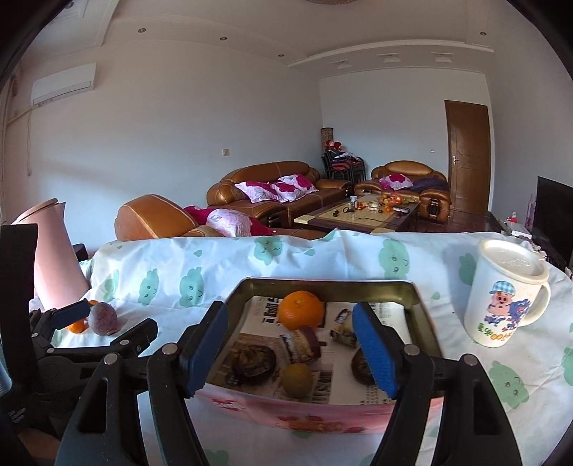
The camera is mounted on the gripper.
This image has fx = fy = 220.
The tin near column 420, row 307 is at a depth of 182 millimetres.
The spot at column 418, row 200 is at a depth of 2434 millimetres.
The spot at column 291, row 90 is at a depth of 3345 millimetres.
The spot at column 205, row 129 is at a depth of 2377 millimetres.
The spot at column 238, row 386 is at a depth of 165 millimetres.
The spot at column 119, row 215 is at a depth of 1302 millimetres.
